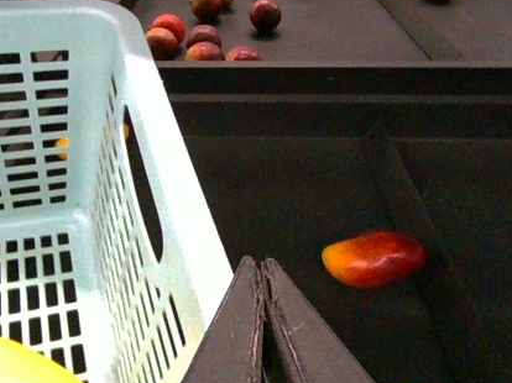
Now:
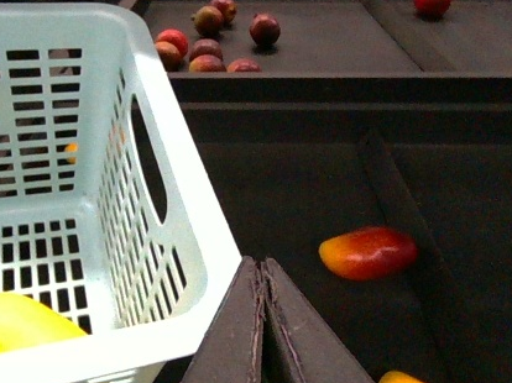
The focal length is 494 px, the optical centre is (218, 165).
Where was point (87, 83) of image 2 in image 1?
[75, 88]
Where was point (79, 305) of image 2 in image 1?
[72, 333]
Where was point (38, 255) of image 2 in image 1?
[28, 275]
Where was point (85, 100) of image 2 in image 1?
[75, 107]
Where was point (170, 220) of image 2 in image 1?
[166, 261]
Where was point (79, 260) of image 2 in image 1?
[72, 280]
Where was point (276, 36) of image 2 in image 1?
[277, 21]
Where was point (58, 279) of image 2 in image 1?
[49, 303]
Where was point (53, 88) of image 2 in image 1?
[38, 94]
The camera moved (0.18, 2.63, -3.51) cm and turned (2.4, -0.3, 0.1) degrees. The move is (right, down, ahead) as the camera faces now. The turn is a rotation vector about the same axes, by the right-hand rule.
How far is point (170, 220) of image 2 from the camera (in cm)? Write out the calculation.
In image 1: (166, 261)
Lens distortion: small
Corrected for the turn = (166, 261) rotated by (-2.4, 0.3, -0.1) degrees = (168, 283)
Disparity in y = 283 - 220 = 63 px
Pixels from centre = 283 - 165 = 118 px
Depth = (focal length * move down - pixels from centre * move ahead) / disparity = (494 * 2.63 - 118 * (-3.51)) / 63 = (1299.22 - (-414.18)) / 63 = 1713.4 / 63 = 27.2 cm
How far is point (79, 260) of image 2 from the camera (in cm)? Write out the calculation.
In image 1: (72, 280)
Lens distortion: small
Corrected for the turn = (72, 280) rotated by (-2.4, 0.3, -0.1) degrees = (73, 302)
Disparity in y = 302 - 260 = 42 px
Pixels from centre = 302 - 165 = 137 px
Depth = (focal length * move down - pixels from centre * move ahead) / disparity = (494 * 2.63 - 137 * (-3.51)) / 42 = (1299.22 - (-480.87)) / 42 = 1780.09 / 42 = 42.4 cm
